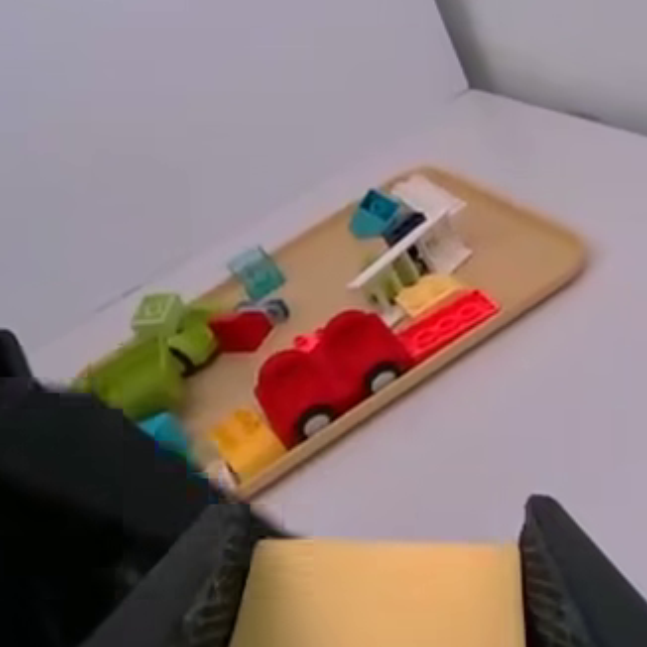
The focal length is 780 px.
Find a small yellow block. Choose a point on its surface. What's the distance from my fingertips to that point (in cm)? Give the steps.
Where the fingertips would meet: pixel (385, 544), depth ≈ 9.5 cm
Small yellow block: pixel (419, 298), depth ≈ 52.3 cm
Forward = object depth − fingertip depth = 52.3 − 9.5 = 42.8 cm
Right of the fingertips ≈ 2.6 cm
Down from the fingertips ≈ -0.9 cm
Distance = √(forward² + right² + down²) = √(42.8² + 2.6² + (-0.9)²) = 42.9 cm
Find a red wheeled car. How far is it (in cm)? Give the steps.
Pixel: (358, 358)
Edge pixels: (264, 413), (390, 330)
Apparent size = √((390 − 264)² + (413 − 330)²) = 151 px
Real size ≈ 9.3 cm
Depth = focal length × real size / apparent size = 780 × 9.3 / 151 = 48.0 cm
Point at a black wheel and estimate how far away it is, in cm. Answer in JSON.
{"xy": [318, 417], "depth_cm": 47.1}
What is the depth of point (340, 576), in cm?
8.9
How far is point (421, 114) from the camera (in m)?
0.852
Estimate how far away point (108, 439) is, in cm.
11.7
